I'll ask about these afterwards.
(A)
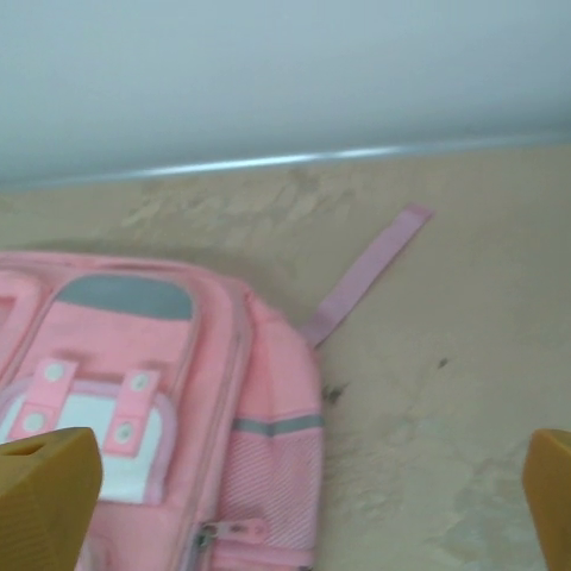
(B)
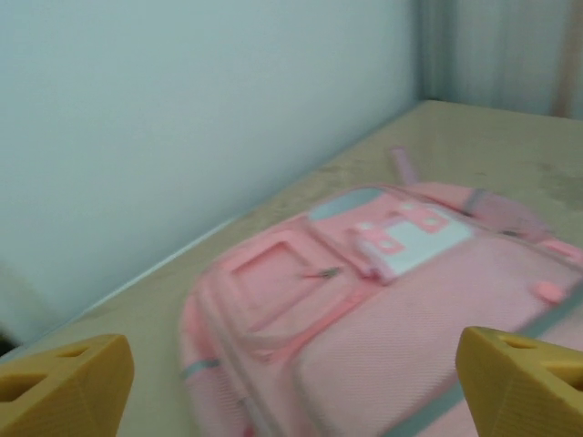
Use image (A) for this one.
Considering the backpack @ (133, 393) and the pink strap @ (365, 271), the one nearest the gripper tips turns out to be the backpack.
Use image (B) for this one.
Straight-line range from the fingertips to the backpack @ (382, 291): 0.215 m.
